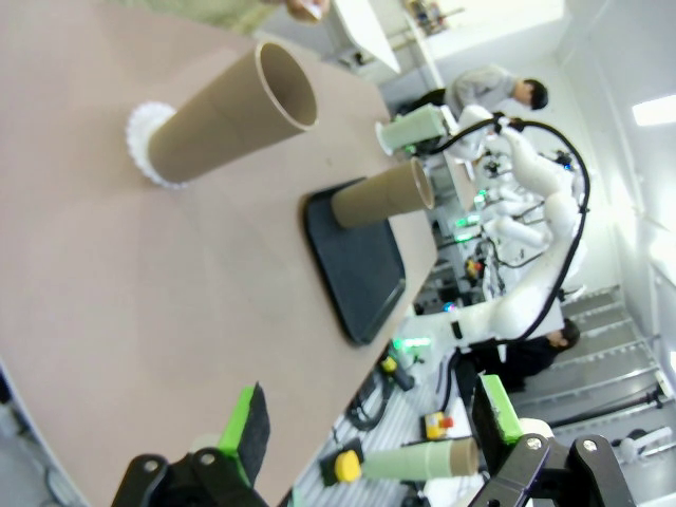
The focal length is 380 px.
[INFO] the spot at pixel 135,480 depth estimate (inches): 3.1
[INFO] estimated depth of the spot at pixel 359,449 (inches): 30.6
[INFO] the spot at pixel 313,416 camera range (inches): 18.5
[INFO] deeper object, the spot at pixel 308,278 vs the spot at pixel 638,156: spot at pixel 638,156
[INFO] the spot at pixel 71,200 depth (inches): 10.3
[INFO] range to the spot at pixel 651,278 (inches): 126.7
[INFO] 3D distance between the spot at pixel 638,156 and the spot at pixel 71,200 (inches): 173.4
